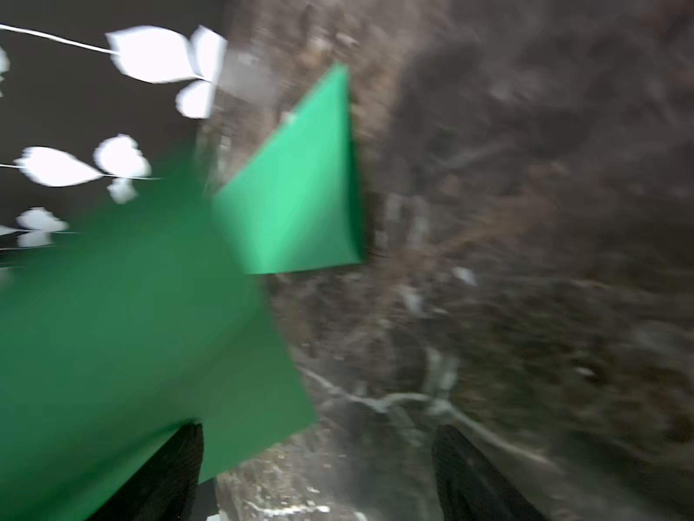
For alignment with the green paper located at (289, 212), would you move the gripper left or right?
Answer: left
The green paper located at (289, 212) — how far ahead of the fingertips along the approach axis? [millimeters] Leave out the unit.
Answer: 168
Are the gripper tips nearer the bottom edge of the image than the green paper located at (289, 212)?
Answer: yes
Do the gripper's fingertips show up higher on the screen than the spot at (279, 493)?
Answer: yes
